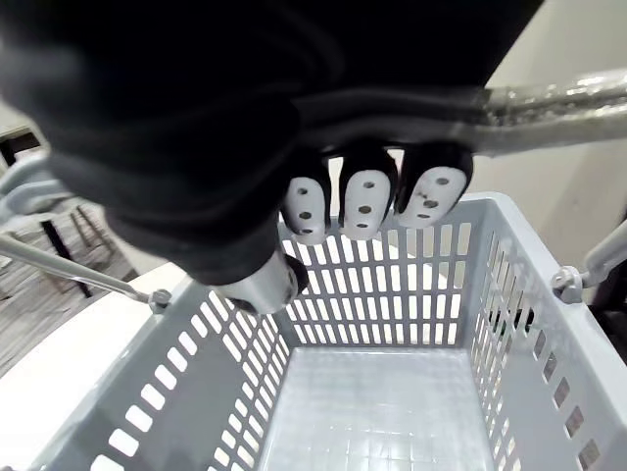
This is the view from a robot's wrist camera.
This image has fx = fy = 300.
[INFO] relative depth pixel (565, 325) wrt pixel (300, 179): 41 mm
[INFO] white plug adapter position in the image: white plug adapter not visible
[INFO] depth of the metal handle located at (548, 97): 62 mm
